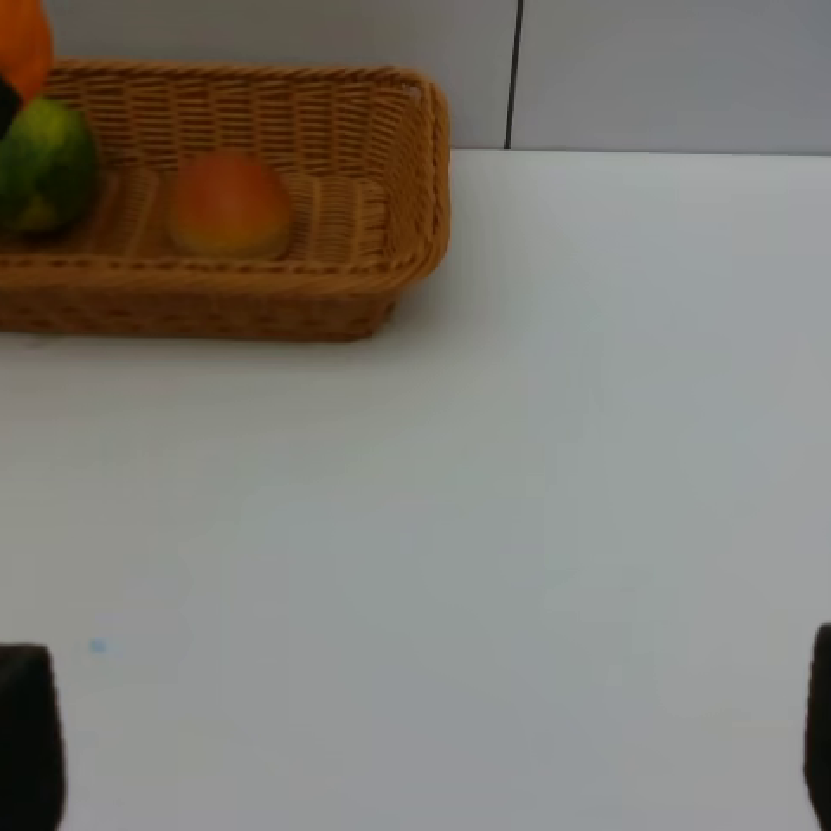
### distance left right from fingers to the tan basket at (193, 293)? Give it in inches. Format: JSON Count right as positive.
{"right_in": -3.6}

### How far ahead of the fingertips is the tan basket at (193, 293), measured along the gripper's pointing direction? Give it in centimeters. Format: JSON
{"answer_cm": 39.4}

